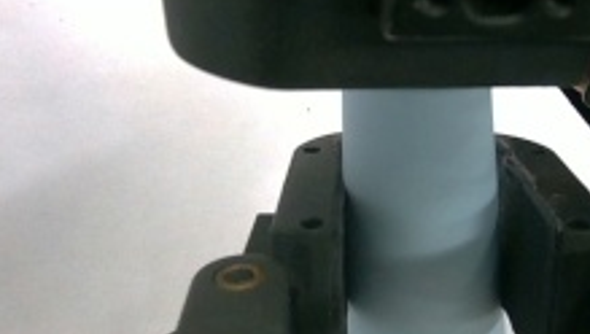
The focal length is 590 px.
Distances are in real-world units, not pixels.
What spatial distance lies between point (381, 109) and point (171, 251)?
3.12 inches

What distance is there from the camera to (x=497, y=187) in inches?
4.28

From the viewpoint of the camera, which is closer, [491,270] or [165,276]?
[491,270]

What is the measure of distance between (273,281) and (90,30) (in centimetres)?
12.2

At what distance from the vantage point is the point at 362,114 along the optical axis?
0.10 m

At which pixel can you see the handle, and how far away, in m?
[421,292], 0.104 m

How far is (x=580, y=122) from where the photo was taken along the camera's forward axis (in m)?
0.38

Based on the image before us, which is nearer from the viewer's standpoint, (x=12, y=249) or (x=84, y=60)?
(x=12, y=249)

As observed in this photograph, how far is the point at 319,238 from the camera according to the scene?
0.302 ft

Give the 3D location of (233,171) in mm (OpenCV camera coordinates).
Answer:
(-18, 1, 183)

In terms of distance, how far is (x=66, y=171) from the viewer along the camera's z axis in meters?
0.15

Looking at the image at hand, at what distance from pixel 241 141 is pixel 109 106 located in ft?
0.14

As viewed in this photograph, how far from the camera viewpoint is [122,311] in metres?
0.14

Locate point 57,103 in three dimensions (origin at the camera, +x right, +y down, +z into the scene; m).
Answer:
(-0.060, -0.017, 0.159)

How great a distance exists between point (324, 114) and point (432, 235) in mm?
126

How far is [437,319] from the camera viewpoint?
0.345 ft

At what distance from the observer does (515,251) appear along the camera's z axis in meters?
0.10

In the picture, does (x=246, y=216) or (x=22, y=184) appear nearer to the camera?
(x=22, y=184)
